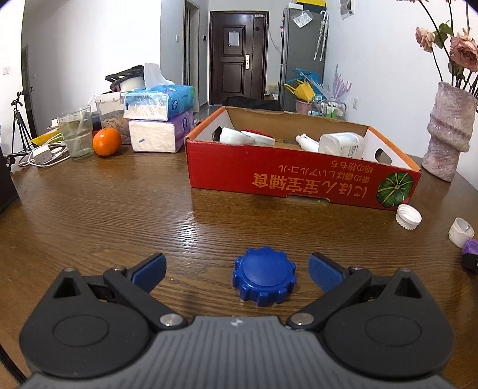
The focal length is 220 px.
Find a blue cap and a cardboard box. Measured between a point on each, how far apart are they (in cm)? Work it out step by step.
Blue cap: at (263, 276), depth ≈ 16.9 cm
Cardboard box: at (283, 171), depth ≈ 26.8 cm
Offset across the image ≈ 10.2 cm
Depth offset = 26.8 - 16.9 = 9.9 cm
Distance = √(offset across the image² + depth offset²) = √(10.2² + 9.9²) = 14.2 cm
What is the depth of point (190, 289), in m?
0.176
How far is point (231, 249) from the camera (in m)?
0.216
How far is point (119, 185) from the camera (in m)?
0.311
